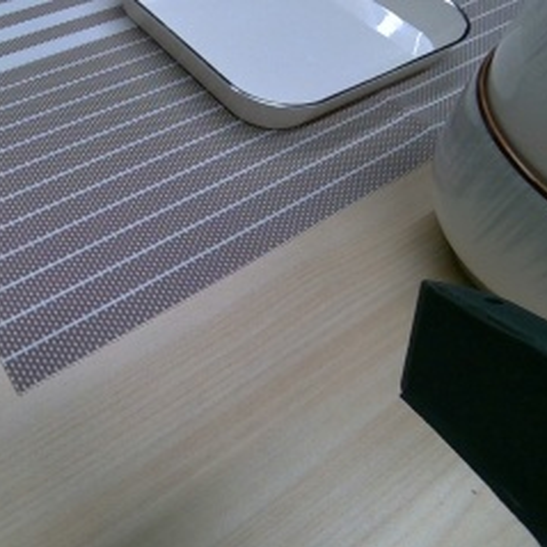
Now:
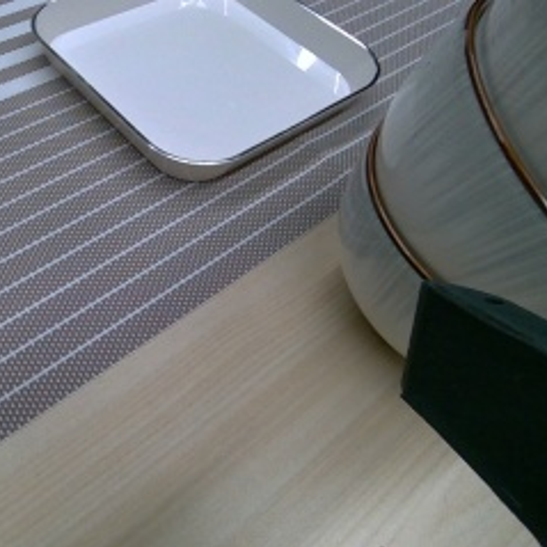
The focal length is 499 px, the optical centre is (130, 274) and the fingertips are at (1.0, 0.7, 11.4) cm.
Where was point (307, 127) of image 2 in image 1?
[390, 81]
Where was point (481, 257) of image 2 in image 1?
out of view
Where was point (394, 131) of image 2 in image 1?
[510, 55]
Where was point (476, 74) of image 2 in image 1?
out of view
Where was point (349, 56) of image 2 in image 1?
[435, 14]
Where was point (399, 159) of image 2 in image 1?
[518, 78]
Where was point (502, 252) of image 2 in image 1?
out of view
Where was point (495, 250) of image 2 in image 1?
out of view
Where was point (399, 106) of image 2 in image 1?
[516, 31]
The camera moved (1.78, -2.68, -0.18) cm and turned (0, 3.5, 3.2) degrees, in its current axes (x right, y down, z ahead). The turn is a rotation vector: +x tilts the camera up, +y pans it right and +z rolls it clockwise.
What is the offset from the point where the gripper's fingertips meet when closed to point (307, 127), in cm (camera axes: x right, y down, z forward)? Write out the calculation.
In image 1: (390, 81)
Lens distortion: small
With the camera's turn undone = (390, 81) rotated by (0, -3.5, -3.2) degrees = (342, 74)
Shift in y = 74 - 127 = -53 px
Pixels from centre = 74 - 274 = -200 px
Depth = (focal length × move down - pixels from centre × move ahead) / shift = (499 × (-2.68) - (-200) × (-0.18)) / (-53) = (-1337.32 - 36) / (-53) = -1373.32 / (-53) = 25.9 cm
Right of the camera ≈ 9.3 cm
Down from the camera ≈ -7.8 cm
Offset = (right, down, depth) - fingertips = (9.3, -7.8, 25.9) - (1.0, 0.7, 11.4) = (8.3, -8.5, 14.5) cm
Is that point where the fingertips would close? no
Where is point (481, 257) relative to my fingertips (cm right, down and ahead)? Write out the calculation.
In image 1: out of view, so can't triangulate
Estimated depth ≈ 12.5 cm
Right of the camera = (x - centre x) × depth / focal length = (481 - 130) × 12.5 / 499 = 8.8 cm
Down from the camera = (y - centre y) × depth / focal length = (257 - 274) × 12.5 / 499 = -0.4 cm
Offset = (right, down, depth) - fingertips = (8.8, -0.4, 12.5) - (1.0, 0.7, 11.4) = (7.8, -1.1, 1.1) cm
Is that point where the fingertips would close? no
